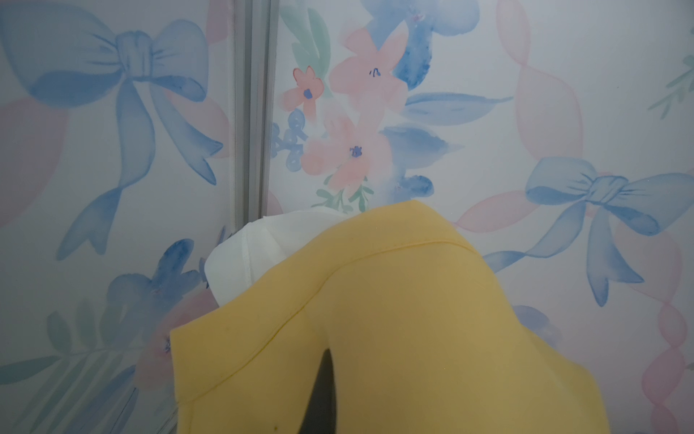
If you stretched a string from the spot at (81, 27) straight to the spot at (168, 123), how long would it be? Use meters.

0.079 m

distance from camera to the spot at (168, 123)? Use meters.

0.224 m

between the spot at (81, 27) and the spot at (348, 131) which is further from camera

The spot at (348, 131)

